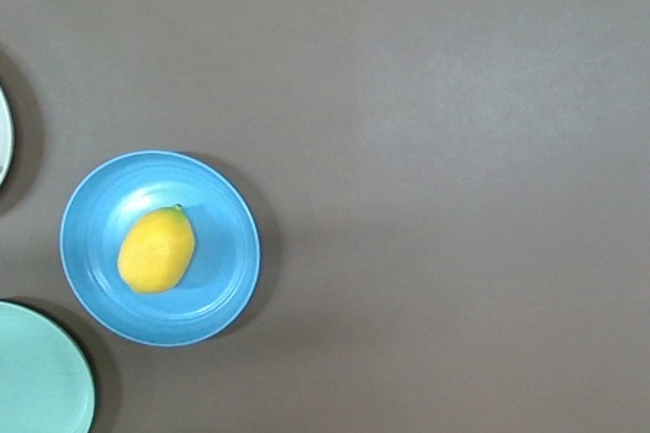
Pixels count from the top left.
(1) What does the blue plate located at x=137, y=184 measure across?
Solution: It's about 20.1 centimeters across.
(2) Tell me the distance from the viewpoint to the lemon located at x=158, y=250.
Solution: Estimated at 52.7 centimeters.
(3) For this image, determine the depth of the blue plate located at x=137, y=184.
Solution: Maybe 57.2 centimeters.
